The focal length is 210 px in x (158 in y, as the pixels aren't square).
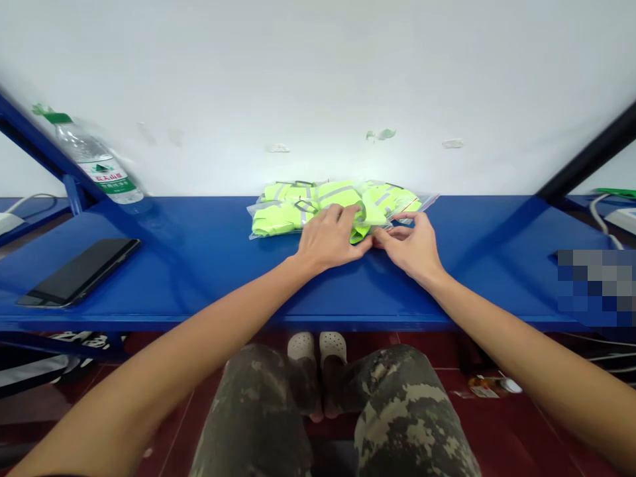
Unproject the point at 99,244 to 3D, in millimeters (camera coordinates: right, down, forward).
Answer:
(-406, 14, 377)

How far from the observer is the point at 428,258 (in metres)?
0.265

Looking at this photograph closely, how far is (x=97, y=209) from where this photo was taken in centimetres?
52.8

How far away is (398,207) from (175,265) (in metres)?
0.679

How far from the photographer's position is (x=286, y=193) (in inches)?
18.45

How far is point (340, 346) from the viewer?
2.794ft

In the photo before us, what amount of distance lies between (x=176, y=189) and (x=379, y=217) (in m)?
0.516

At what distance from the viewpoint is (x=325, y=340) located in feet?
2.835

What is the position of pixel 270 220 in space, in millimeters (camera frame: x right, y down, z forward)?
(-85, -43, 368)

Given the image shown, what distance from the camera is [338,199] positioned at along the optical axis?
1.229 feet

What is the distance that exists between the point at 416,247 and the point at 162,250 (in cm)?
71.4

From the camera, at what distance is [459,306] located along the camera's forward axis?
0.236 m

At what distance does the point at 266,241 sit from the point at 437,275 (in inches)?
11.60

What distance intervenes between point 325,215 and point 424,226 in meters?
0.140

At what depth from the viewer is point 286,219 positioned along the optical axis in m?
0.374

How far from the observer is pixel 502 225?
59.8 cm

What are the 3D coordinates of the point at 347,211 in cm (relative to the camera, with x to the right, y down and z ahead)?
(4.2, -5.2, 29.7)

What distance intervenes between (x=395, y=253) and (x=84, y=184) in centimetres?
71.2
